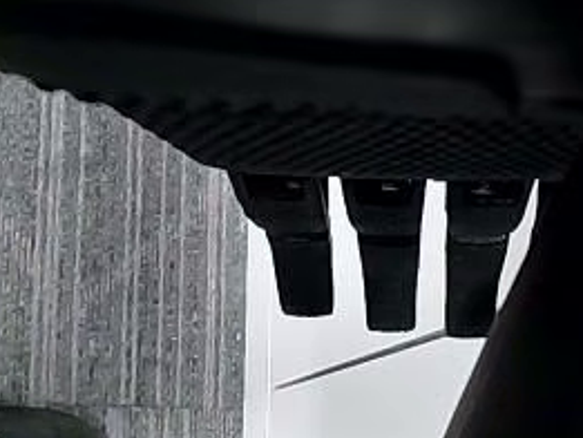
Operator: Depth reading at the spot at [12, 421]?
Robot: roughly 533mm
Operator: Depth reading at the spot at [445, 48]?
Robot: roughly 50mm
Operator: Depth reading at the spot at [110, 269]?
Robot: roughly 607mm
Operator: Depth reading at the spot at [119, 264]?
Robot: roughly 610mm
